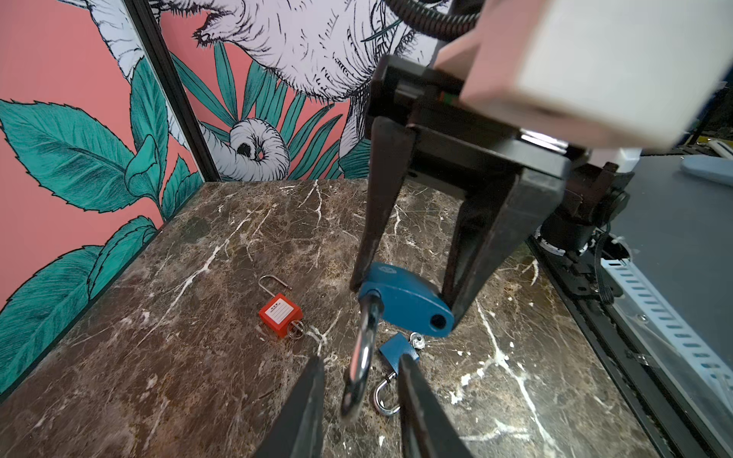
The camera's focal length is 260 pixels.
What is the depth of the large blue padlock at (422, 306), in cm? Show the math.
True size ~ 4.4 cm
Opposite edges: (363, 281), (454, 320)
Apparent size = sqrt((454 - 363)**2 + (320 - 281)**2) = 99 px
Distance = focal length * true size / apparent size = 260 * 4.4 / 99 = 11.6 cm
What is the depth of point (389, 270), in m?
0.131
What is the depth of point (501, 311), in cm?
35.4
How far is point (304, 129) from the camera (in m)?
0.661
